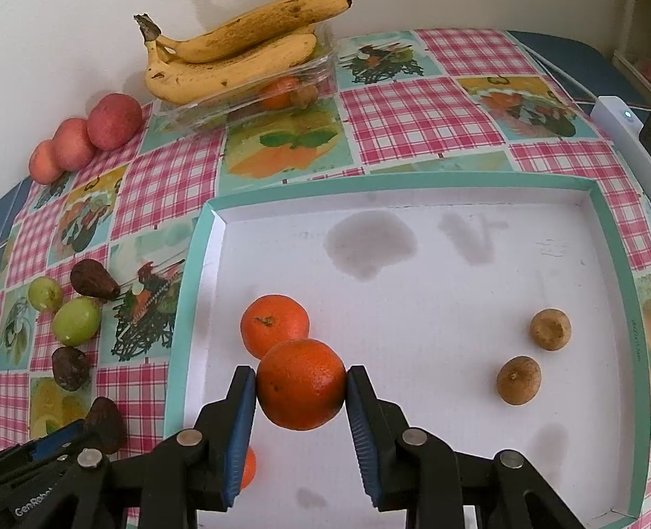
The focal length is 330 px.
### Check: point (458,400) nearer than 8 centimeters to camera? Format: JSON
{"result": false}

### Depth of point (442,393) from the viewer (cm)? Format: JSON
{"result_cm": 17.0}

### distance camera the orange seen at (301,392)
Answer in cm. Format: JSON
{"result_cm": 10.3}

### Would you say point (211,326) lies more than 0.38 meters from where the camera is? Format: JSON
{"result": false}

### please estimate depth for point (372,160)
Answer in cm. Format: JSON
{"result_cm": 24.7}

